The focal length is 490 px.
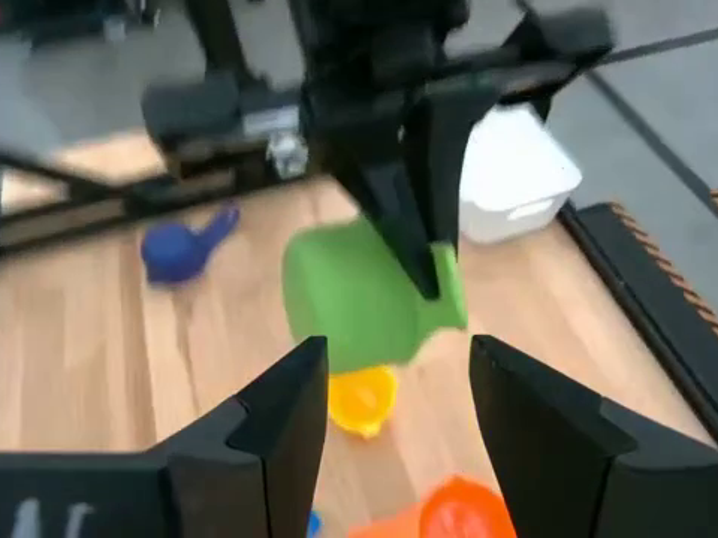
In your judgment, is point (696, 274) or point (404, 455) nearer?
point (404, 455)

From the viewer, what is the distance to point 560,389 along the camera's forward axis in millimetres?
77

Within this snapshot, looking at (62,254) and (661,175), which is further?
(661,175)

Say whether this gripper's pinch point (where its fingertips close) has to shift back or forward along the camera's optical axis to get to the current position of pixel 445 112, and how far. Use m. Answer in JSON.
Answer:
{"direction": "forward", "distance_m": 0.070}

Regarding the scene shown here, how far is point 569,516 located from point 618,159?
2072 millimetres

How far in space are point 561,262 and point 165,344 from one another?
0.483 meters

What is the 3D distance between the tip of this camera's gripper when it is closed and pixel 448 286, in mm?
86

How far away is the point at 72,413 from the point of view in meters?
0.509

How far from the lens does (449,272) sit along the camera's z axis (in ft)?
0.620

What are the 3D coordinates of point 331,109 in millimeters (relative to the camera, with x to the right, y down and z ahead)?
(-10, -57, 175)

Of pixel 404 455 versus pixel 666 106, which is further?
pixel 666 106

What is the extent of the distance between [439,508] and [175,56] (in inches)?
92.46

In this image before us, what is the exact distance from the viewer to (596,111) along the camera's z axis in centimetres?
200.0

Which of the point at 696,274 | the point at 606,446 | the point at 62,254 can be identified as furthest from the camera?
the point at 696,274

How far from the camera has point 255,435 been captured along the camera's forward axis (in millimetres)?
62

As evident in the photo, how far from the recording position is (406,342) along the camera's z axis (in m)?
0.214

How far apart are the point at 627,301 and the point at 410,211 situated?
1.535 feet

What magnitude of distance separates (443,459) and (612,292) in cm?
28.3

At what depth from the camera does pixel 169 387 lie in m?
0.522

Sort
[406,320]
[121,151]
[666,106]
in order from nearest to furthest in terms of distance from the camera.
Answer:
[406,320], [121,151], [666,106]

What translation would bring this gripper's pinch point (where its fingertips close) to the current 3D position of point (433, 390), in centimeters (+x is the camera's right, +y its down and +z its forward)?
(7.0, 11.0, 40.7)

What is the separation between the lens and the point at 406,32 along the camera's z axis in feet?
0.582

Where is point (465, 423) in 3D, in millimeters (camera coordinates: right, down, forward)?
(109, 159, 497)

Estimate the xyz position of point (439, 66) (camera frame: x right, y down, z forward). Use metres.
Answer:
(0.030, -0.077, 0.184)

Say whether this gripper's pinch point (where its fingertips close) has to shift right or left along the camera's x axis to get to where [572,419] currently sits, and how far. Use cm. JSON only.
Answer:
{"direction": "right", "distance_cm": 2.1}

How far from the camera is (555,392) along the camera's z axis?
0.250ft

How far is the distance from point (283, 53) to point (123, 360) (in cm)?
205.3
